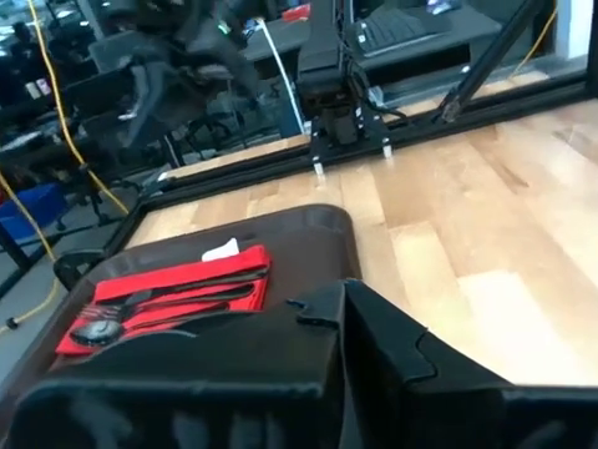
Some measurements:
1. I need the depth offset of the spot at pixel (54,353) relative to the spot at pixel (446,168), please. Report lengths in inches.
roughly -4.2 in
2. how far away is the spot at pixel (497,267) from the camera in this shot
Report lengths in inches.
roughly 14.3 in
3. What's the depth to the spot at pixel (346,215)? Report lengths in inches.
roughly 18.2 in
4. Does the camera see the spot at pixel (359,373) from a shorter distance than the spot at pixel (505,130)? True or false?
true
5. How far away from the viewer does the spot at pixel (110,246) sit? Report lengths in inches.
roughly 23.1 in
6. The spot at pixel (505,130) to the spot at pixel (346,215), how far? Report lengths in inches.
roughly 11.3 in
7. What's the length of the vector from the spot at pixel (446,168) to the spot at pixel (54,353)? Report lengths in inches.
roughly 20.2 in
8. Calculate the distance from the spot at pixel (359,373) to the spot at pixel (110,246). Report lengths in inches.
roughly 22.9 in
